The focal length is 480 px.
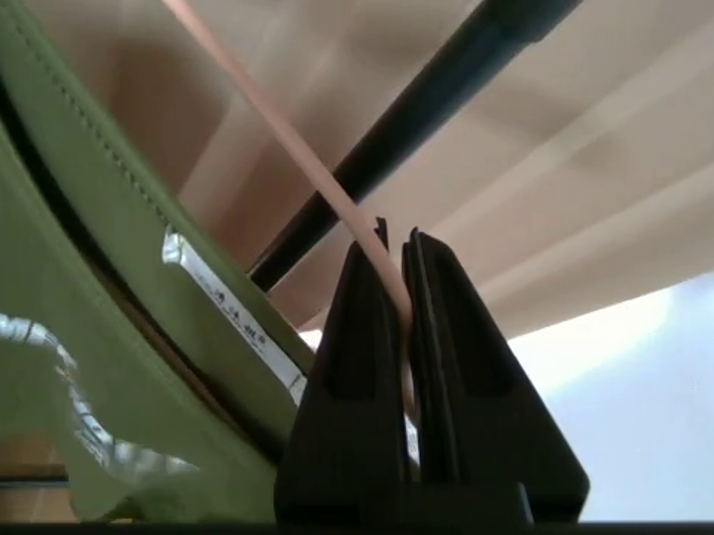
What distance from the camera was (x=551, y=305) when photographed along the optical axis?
3.030 feet

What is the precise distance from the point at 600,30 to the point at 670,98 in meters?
0.150

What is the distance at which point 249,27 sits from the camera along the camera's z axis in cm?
41.8

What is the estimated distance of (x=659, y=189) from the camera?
0.637 meters

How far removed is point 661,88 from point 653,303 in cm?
41.5

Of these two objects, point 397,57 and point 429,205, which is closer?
point 397,57

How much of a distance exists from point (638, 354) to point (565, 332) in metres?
0.140

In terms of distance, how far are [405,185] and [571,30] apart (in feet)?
0.925

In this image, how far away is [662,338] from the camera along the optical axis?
30.38 inches

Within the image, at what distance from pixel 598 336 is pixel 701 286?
18.3cm

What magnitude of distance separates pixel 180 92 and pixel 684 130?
0.561m

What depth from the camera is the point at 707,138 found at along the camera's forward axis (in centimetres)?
55.9

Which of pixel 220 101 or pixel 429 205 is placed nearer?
pixel 220 101

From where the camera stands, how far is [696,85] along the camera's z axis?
0.503 m

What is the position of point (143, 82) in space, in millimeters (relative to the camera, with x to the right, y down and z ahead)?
(-207, -181, 476)

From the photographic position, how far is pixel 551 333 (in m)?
0.940

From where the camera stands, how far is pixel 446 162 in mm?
622

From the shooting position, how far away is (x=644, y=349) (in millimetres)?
790

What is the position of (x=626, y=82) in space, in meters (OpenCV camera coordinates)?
(0.282, -0.193, 0.501)

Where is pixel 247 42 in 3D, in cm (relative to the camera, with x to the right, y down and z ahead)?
(-9.6, -19.9, 43.0)
